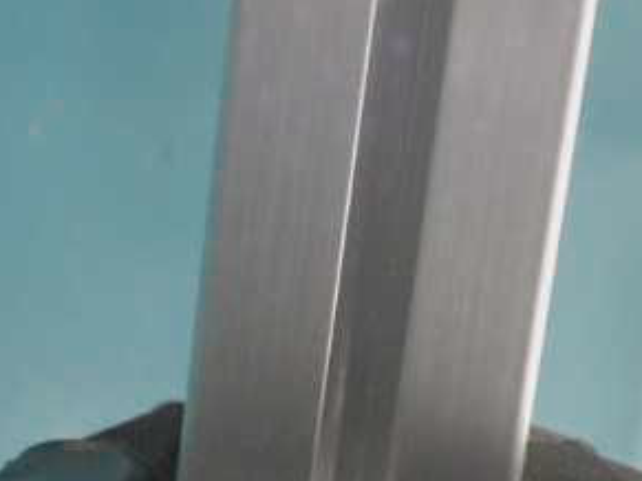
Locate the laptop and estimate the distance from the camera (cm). not in this picture
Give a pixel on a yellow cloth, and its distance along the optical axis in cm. can't see any yellow cloth
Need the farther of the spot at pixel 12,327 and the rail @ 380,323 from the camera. the spot at pixel 12,327
